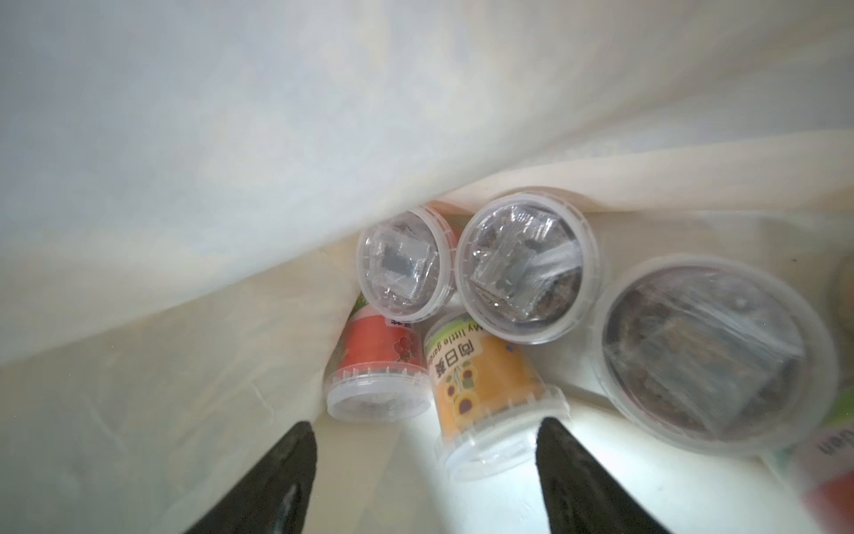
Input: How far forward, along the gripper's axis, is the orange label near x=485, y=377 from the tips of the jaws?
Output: 4.5 centimeters
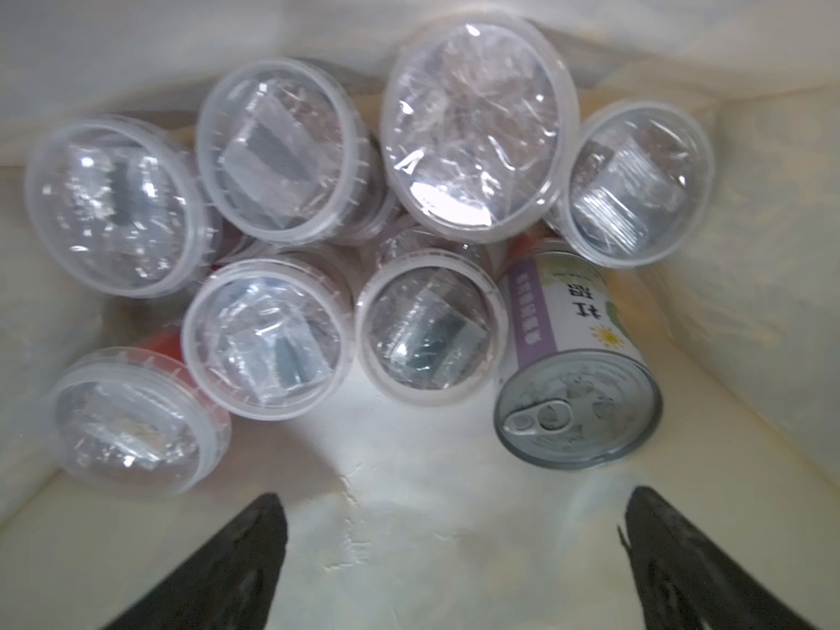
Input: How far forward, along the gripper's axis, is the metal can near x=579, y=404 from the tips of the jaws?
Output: 5.8 centimeters
